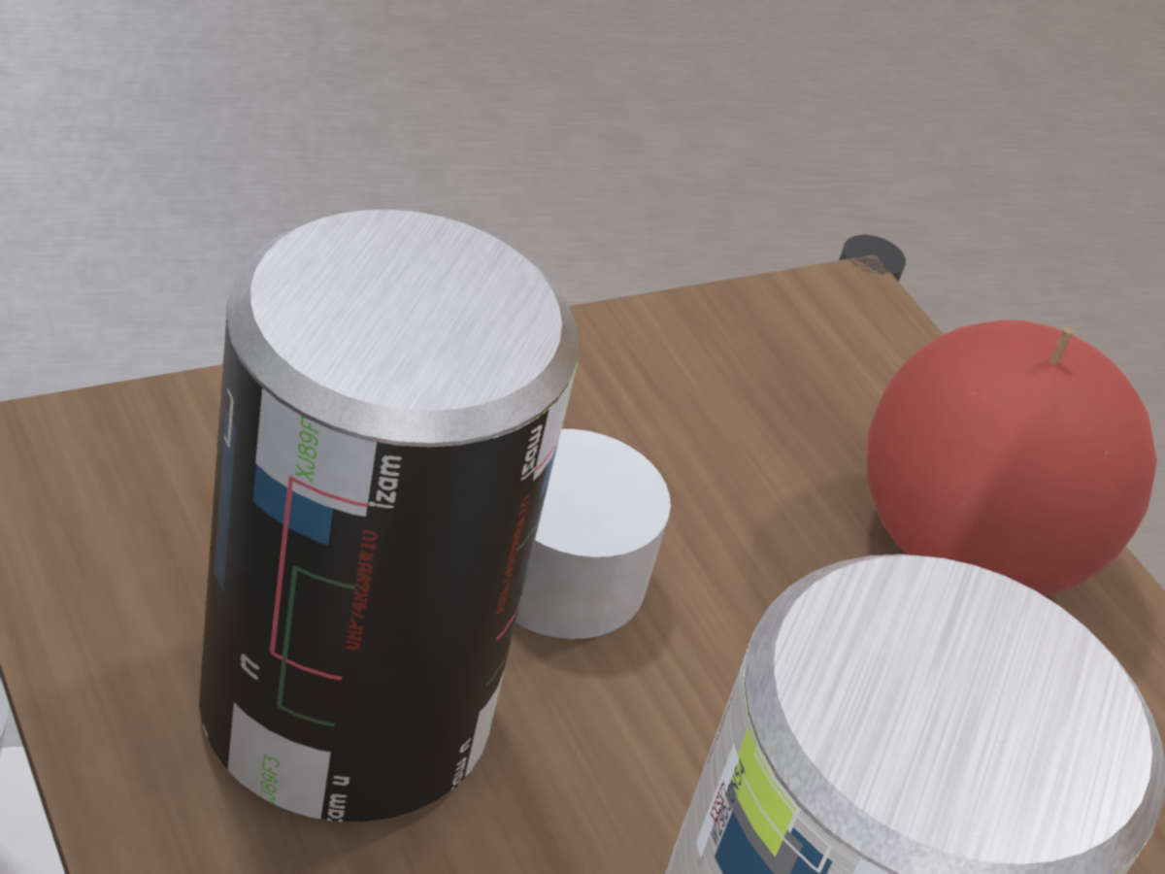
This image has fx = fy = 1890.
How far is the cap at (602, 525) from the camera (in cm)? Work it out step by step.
Physical size ~ 5.0 cm
Edges: (575, 638), (622, 443)
Size in pixels = sqrt((622 - 575)**2 + (638 - 443)**2) = 201 px
Depth = focal length * physical size / size in pixels = 1890 * 5.0 / 201 = 47.0 cm
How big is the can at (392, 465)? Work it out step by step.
Physical size ~ 13.2 cm
Edges: (367, 822), (410, 212)
Size in pixels = sqrt((410 - 367)**2 + (822 - 212)**2) = 612 px
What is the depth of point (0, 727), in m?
0.682
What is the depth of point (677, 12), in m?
2.754
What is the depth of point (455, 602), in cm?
36.5
